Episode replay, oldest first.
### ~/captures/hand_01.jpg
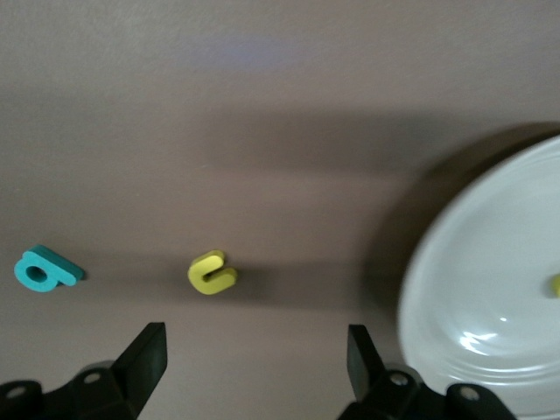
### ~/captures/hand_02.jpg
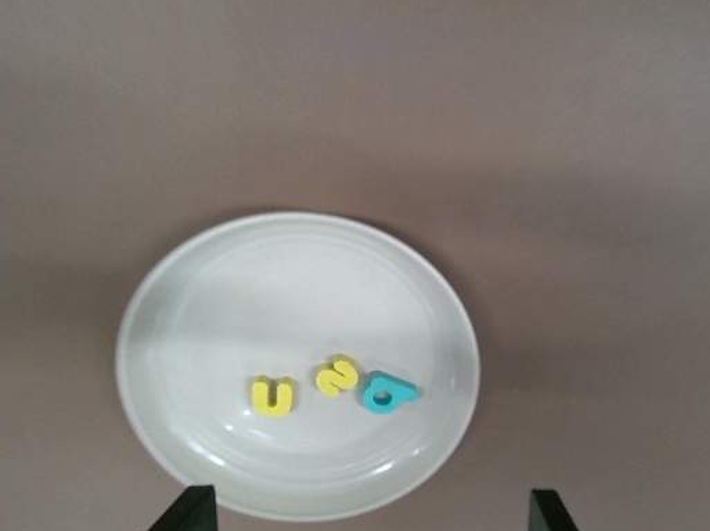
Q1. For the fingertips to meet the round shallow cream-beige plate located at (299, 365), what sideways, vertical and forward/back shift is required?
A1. The fingertips will meet the round shallow cream-beige plate located at (299, 365) after a gripper-frame move of 5.5 centimeters to the left, 0.6 centimeters up and 15.7 centimeters forward.

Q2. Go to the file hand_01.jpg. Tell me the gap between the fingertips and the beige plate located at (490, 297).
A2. The beige plate located at (490, 297) sits 15.2 centimeters from the gripper's fingertips.

